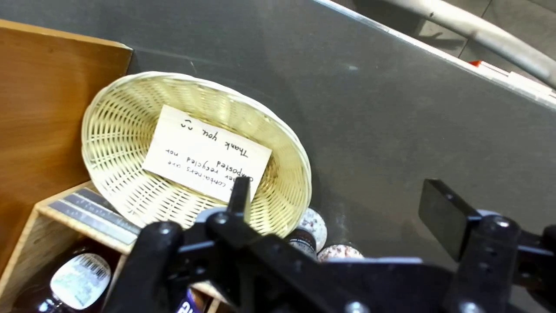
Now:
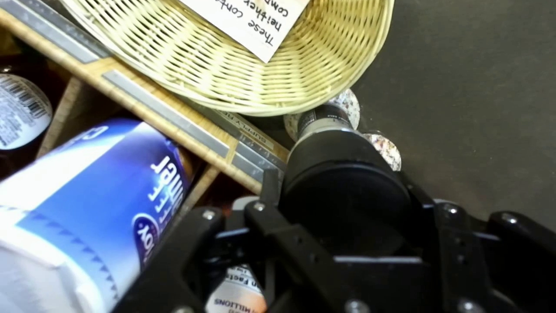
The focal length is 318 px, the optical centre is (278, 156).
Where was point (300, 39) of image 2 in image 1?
[266, 191]
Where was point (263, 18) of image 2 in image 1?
hidden
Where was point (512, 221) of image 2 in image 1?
on the gripper
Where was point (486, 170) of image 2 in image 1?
[439, 256]
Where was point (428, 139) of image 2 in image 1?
[383, 241]
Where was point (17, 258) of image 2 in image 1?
out of view
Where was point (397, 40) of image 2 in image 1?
[333, 178]
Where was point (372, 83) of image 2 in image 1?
[326, 208]
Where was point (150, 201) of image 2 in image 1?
out of view
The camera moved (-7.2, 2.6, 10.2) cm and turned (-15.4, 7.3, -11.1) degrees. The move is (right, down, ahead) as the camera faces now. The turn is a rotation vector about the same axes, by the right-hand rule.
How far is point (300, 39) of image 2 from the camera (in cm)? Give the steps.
Match in image 1: (266, 191)
Lens distortion: small
Corrected for the turn = (266, 191) rotated by (15.4, -7.3, 11.1) degrees = (226, 98)
Parallax in x = 226 - 300 = -74 px
Pixels from centre = 226 - 278 = -52 px
Depth = (focal length · move right - pixels from centre · move ahead) / parallax = (318 · (-7.2) - (-52) · 10.2) / (-74) = (-2289.6 - (-530.4)) / (-74) = -1759.2 / (-74) = 23.8 cm
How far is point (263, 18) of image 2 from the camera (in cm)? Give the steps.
Match in image 1: hidden, so can't triangulate
Estimated depth ≈ 23.0 cm
